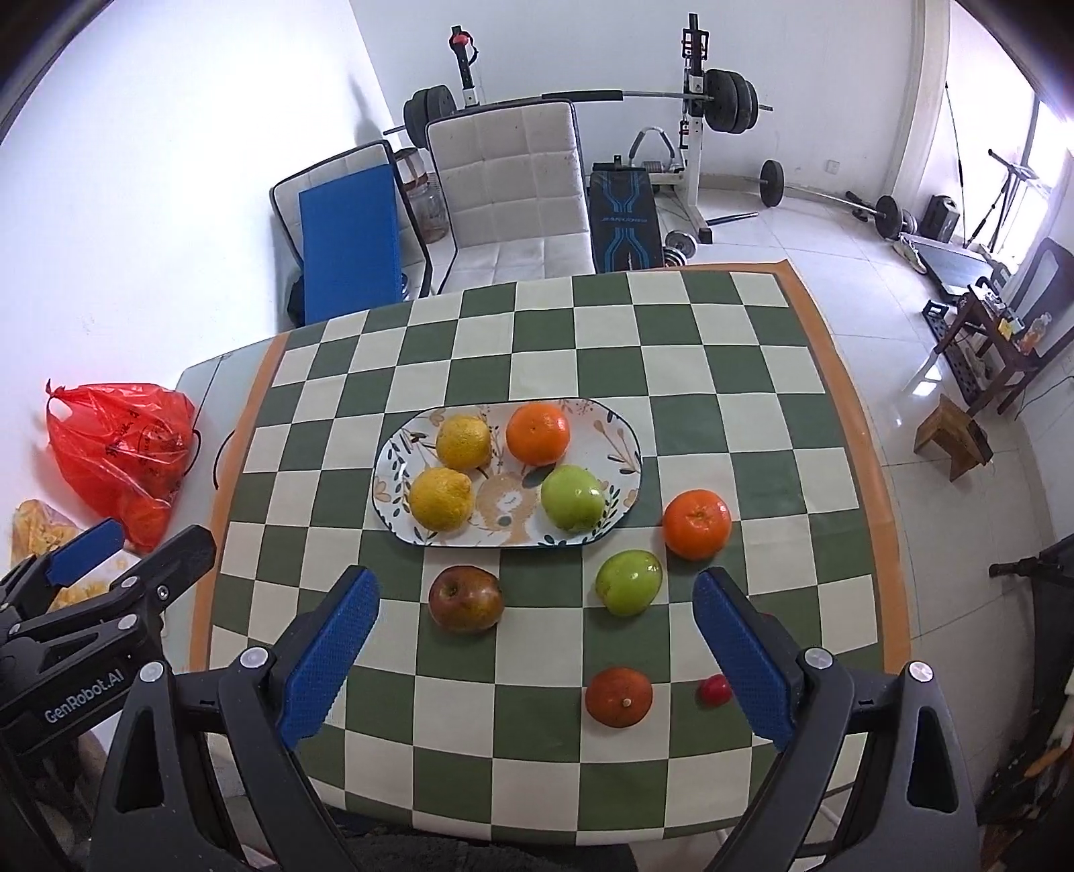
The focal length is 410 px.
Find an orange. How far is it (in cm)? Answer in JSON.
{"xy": [538, 431], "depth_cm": 37.9}
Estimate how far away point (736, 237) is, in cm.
160.4
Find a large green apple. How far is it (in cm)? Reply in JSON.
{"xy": [572, 498], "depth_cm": 34.4}
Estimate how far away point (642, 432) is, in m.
0.42
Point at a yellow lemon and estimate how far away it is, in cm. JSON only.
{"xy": [442, 495], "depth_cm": 35.2}
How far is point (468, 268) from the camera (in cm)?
105.0
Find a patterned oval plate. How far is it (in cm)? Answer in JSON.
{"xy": [509, 516], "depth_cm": 39.5}
